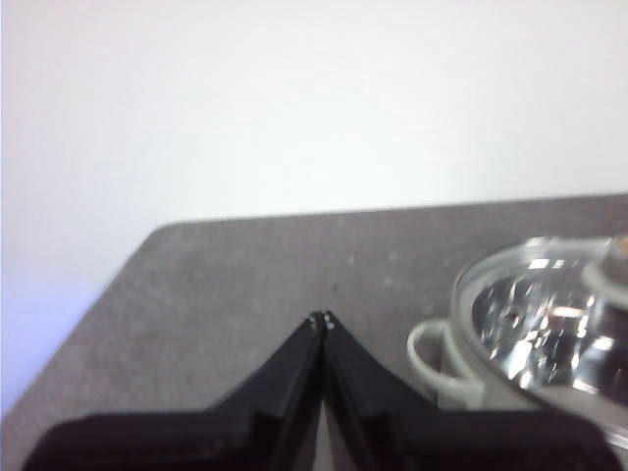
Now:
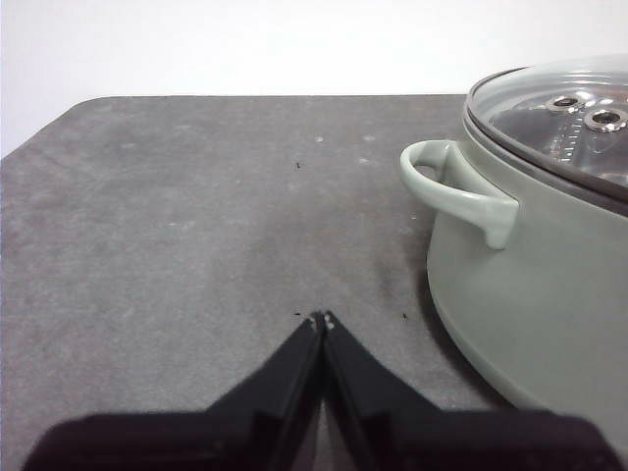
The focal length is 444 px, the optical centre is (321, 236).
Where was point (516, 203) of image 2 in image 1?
[482, 385]
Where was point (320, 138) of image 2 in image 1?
[352, 259]
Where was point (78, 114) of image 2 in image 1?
[155, 241]
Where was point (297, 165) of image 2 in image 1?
[334, 288]
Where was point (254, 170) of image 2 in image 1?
[300, 295]
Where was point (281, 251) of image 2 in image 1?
hidden
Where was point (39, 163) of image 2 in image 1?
[132, 295]
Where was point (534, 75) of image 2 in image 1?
[506, 255]
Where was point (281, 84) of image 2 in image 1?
[317, 204]
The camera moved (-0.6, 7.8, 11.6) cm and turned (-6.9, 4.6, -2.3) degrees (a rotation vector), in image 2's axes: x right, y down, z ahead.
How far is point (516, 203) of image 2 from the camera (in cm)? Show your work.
Match in image 1: (482, 385)
Lens distortion: small
Without the rotation = (482, 385) rotated by (6.9, -4.6, 2.3) degrees = (434, 330)
Shift in y = 330 - 203 = 127 px
Pixels from centre = 330 - 236 = 94 px
Depth = (focal length * move down - pixels from centre * move ahead) / shift = (444 * 7.8 - 94 * 11.6) / 127 = (3463.2 - 1090.4) / 127 = 2372.8 / 127 = 18.7 cm
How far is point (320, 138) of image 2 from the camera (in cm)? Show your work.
Match in image 1: (352, 259)
Lens distortion: small
Without the rotation = (352, 259) rotated by (6.9, -4.6, 2.3) degrees = (316, 206)
Shift in y = 206 - 138 = 68 px
Pixels from centre = 206 - 236 = -30 px
Depth = (focal length * move down - pixels from centre * move ahead) / shift = (444 * 7.8 - (-30) * 11.6) / 68 = (3463.2 - (-348)) / 68 = 3811.2 / 68 = 56.0 cm
